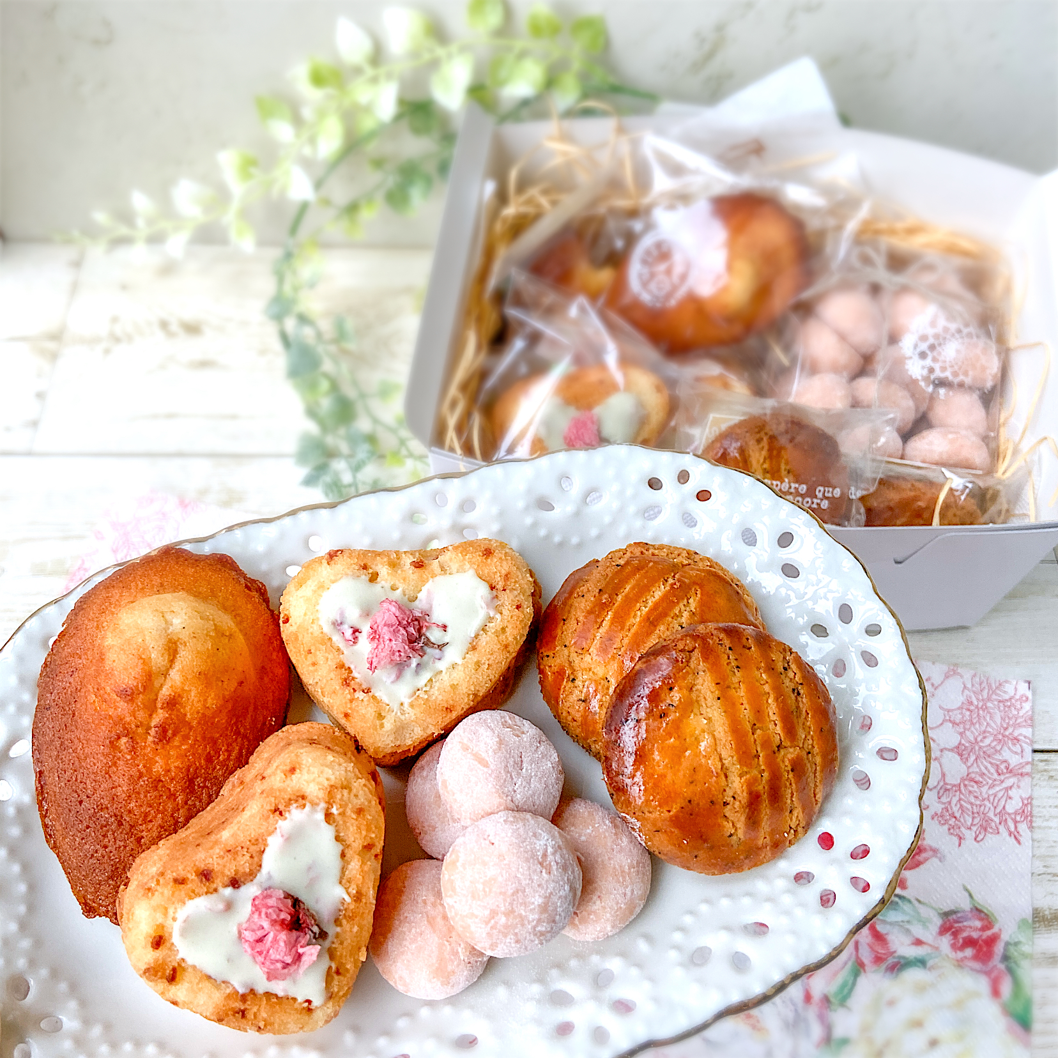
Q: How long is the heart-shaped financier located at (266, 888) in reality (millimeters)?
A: My estimate is 58 mm.
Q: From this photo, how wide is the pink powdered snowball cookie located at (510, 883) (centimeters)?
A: roughly 2.5 cm
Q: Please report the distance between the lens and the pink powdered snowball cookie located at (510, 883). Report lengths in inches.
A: The camera is 10.1 in from the pink powdered snowball cookie located at (510, 883).
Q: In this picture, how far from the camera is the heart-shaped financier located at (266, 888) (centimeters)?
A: About 26.0 cm from the camera.
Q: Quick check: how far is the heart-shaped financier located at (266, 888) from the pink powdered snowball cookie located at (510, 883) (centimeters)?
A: roughly 4.5 cm
